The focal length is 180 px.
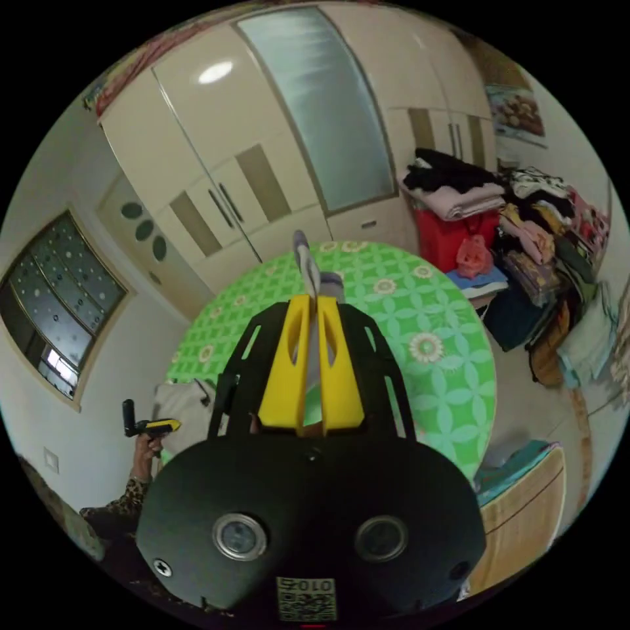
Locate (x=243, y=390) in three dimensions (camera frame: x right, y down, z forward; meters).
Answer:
(-0.029, 0.027, 0.067)

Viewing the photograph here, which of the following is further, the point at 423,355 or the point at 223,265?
the point at 223,265

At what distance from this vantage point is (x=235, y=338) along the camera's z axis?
0.558m

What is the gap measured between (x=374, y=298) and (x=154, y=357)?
2.331m

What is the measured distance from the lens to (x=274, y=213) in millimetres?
833

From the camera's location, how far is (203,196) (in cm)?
69.8

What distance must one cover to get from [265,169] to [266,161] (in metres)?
0.039

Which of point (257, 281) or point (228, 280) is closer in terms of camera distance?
point (257, 281)

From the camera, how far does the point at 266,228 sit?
0.890m

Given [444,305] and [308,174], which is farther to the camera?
[308,174]

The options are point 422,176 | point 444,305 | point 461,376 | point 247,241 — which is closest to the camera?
point 461,376

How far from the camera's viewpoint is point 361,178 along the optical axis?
2.369ft

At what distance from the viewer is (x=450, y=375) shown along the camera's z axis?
0.281m

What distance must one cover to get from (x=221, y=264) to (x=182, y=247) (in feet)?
0.905

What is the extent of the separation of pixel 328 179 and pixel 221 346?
2.833 feet

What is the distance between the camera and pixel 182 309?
6.430 feet

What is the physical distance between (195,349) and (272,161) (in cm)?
87.8

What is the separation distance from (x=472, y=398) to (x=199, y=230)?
4.214 ft

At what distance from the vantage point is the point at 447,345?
0.317m

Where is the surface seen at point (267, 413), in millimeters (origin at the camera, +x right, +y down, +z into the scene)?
(-18, 34, 61)

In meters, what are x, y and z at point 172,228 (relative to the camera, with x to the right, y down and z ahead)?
(-0.831, -0.534, 0.787)

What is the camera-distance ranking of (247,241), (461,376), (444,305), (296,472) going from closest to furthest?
(296,472)
(461,376)
(444,305)
(247,241)

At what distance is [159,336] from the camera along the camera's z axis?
5.569ft
